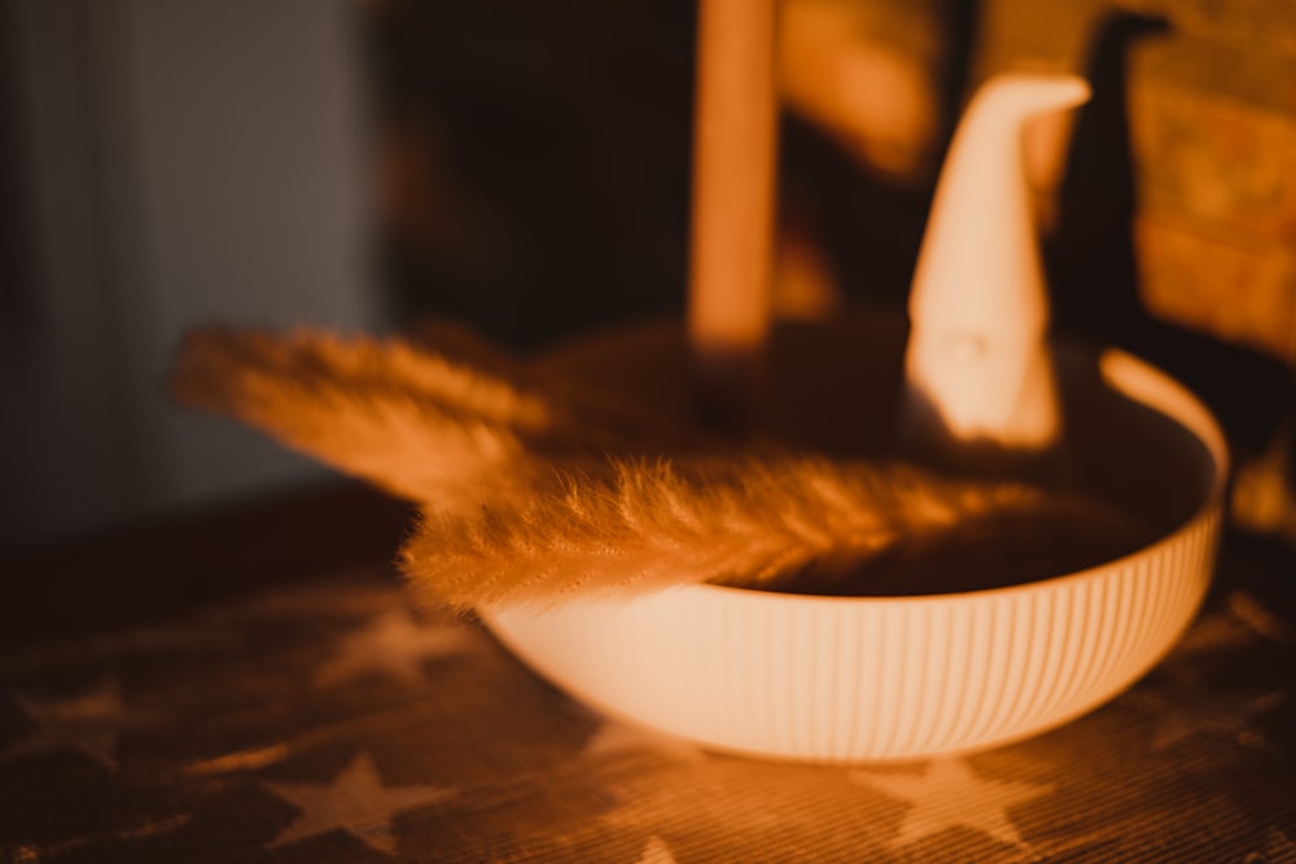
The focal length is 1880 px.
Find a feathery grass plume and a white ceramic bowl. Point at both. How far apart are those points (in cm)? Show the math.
Feathery grass plume: at (692, 527), depth ≈ 55.9 cm
White ceramic bowl: at (900, 639), depth ≈ 55.0 cm
Gap in the image plane ≈ 6.9 cm
Depth gap = 55.9 − 55.0 = 0.9 cm
Distance = √(gap in the image plane² + depth gap²) = √(6.9² + 0.9²) = 7.0 cm
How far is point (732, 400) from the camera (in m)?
0.701
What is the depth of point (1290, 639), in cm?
69.1
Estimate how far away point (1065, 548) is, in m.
0.617
